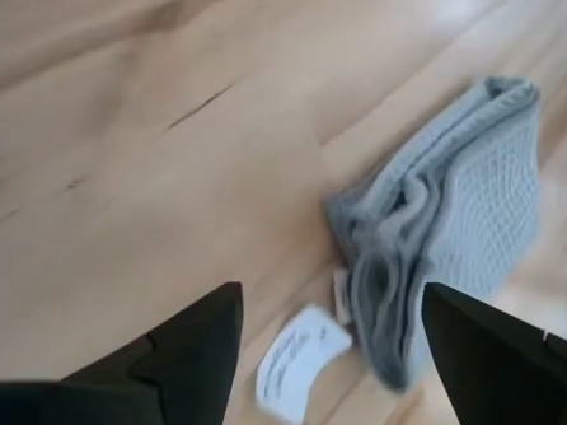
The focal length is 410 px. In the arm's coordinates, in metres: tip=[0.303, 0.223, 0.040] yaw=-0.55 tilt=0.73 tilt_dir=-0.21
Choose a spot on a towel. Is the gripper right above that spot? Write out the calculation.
Towel: pixel (446, 229)
Spot straight below the gripper: (233, 272)
Offset right in the picture ≈ 0.105 m
Offset up in the picture ≈ 0.009 m
Picture right, in the arm's axes = (cos(yaw), sin(yaw)) = (cos(-0.55), sin(-0.55)) = (0.853, -0.523)
Picture up, in the arm's axes = (-sin(yaw), cos(yaw)) = (0.523, 0.853)
Move = offset right * picture right + offset up * picture up = 0.105 * (0.853, -0.523) + 0.009 * (0.523, 0.853) = (0.094, -0.047) m
New position = tip + move = (0.303, 0.223) + (0.094, -0.047) = (0.397, 0.176) m
Length of the move = sqrt(0.094^2 + (-0.047)^2) = 0.105 m
Lined up (within 0.02 m)? 0.105 >= 0.02, so no
